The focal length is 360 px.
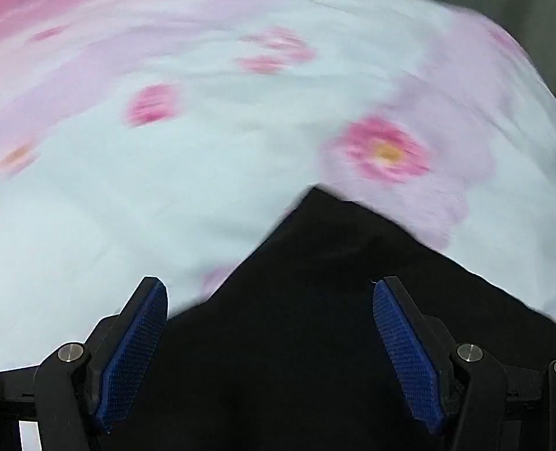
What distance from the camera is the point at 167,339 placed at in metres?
0.19

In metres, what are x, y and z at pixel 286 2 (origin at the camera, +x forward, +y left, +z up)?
(0.478, -0.015, 0.347)

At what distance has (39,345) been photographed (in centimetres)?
19.3

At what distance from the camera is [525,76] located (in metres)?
0.37

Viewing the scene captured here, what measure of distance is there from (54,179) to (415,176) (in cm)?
31.7

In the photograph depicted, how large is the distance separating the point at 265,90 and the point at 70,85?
25.1cm

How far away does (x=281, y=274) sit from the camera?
0.727 feet

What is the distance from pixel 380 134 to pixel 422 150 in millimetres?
42

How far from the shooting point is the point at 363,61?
0.37 m

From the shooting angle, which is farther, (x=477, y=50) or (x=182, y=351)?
(x=477, y=50)

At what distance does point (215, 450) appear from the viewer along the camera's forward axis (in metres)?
0.16

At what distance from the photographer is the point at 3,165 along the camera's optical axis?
0.29 metres

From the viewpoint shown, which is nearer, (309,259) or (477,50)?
(309,259)

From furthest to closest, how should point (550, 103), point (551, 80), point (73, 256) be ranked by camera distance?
point (551, 80)
point (550, 103)
point (73, 256)

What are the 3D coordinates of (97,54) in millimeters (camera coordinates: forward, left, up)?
(401, 249, 230)

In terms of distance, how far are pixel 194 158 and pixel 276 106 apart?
0.303ft

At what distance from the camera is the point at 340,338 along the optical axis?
7.98 inches

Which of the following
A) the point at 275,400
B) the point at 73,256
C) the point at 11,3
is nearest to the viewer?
the point at 275,400

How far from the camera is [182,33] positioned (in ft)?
1.42

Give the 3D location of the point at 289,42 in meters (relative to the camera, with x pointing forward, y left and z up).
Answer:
(0.407, -0.015, 0.230)

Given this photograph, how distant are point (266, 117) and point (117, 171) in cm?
14.2

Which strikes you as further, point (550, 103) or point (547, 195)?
point (550, 103)

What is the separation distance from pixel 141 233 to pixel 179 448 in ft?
0.51
